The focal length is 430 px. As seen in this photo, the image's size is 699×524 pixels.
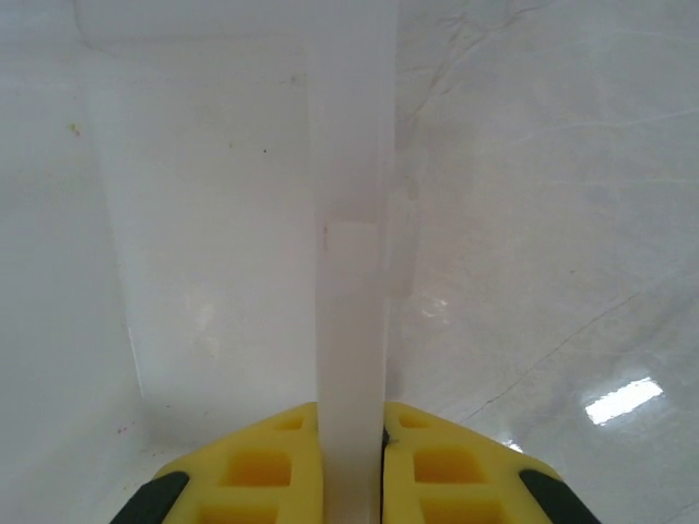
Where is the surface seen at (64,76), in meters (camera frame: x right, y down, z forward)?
(-0.100, -0.067, 0.152)

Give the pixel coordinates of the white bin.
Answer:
[198, 218]

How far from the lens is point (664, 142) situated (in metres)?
0.127

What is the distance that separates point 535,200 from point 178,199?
124 millimetres

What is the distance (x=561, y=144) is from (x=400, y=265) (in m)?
0.064

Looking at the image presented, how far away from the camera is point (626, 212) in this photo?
134 millimetres

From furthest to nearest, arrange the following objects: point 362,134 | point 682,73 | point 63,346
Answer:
point 63,346 → point 682,73 → point 362,134

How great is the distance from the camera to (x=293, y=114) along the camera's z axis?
143 millimetres

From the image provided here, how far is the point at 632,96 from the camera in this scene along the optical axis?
0.126 meters

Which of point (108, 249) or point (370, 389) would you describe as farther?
point (108, 249)

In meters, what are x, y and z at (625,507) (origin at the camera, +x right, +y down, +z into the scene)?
(0.104, 0.090, 0.157)

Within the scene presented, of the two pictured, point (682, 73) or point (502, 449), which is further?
point (682, 73)

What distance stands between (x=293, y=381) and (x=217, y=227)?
66 mm

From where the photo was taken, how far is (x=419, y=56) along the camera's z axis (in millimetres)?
133

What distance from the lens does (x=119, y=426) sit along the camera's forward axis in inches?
6.89

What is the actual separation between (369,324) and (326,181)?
0.94 inches

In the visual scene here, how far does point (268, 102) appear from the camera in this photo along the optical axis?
5.65 inches

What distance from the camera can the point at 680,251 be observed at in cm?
13.3
